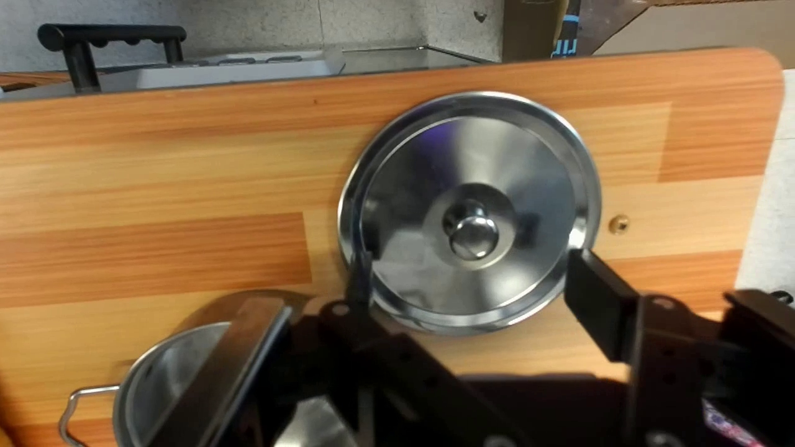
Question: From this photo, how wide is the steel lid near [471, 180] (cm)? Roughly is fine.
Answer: Around 10 cm, I'd say.

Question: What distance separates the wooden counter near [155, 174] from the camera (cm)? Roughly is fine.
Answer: I'd estimate 16 cm.

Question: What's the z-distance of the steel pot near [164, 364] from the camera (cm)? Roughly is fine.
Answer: Its depth is about 17 cm.

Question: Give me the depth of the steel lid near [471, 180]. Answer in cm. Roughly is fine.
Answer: Estimated at 16 cm.

